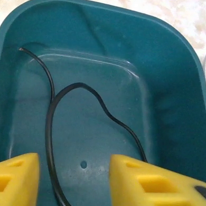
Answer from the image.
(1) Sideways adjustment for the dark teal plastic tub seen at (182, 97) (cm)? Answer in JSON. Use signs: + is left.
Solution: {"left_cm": -9.5}
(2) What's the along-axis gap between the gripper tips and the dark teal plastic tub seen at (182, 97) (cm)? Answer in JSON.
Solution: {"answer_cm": 9.2}
